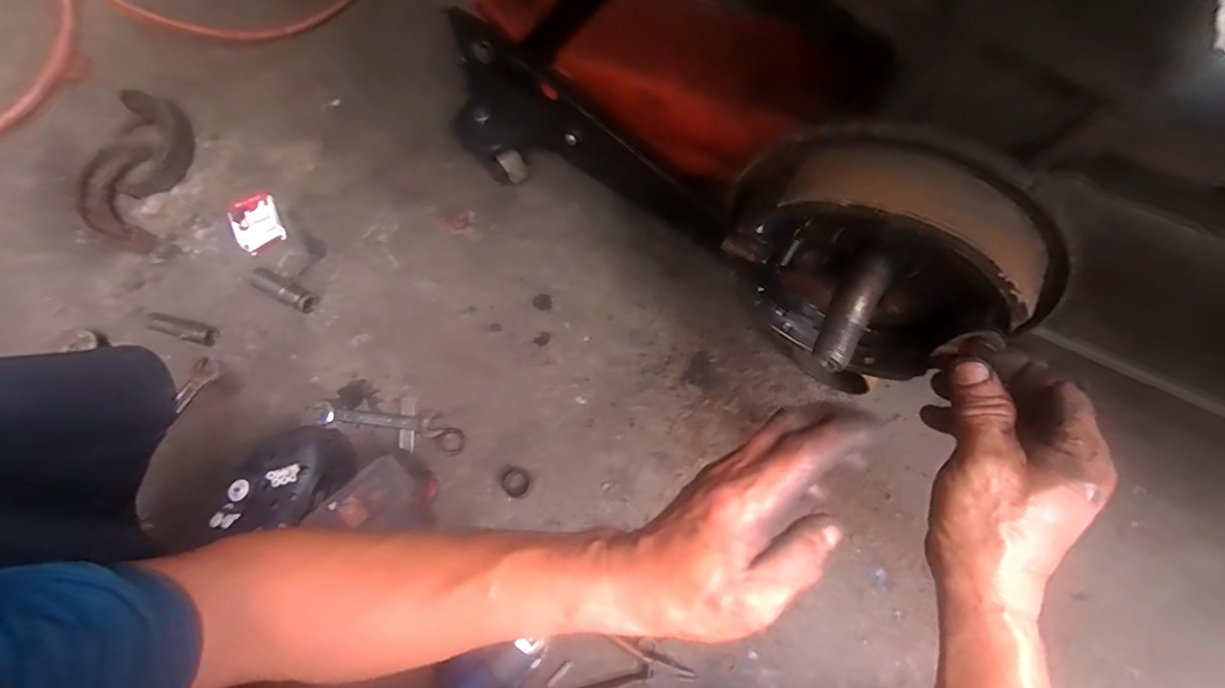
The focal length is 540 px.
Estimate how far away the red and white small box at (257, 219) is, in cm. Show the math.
Opposite edges: (235, 202), (256, 255)
Real span ≈ 6.9 cm
Span in pixels = √((256 - 235)² + (255 - 202)²) = 57 px
Distance = focal length · real span / span in pixels = 540 · 6.9 / 57 = 65.4 cm
